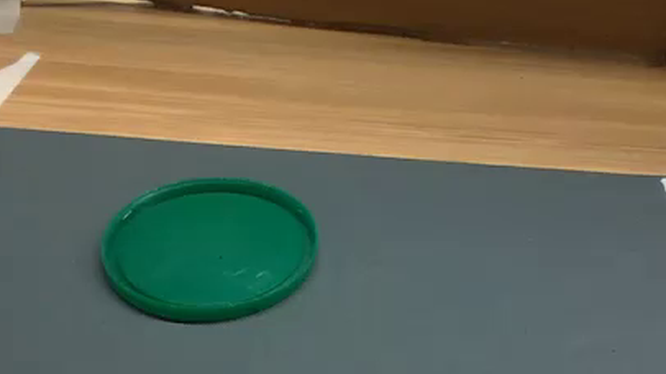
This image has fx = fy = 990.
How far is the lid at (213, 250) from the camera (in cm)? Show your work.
Physical span ≈ 8.7 cm
Edge pixels: (100, 250), (317, 250)
Span in pixels = 317 - 100 = 217 px
Distance = focal length × physical span / span in pixels = 990 × 8.7 / 217 = 39.7 cm
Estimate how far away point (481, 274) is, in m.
0.410
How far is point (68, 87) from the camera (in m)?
0.522
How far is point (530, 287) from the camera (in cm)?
40.5
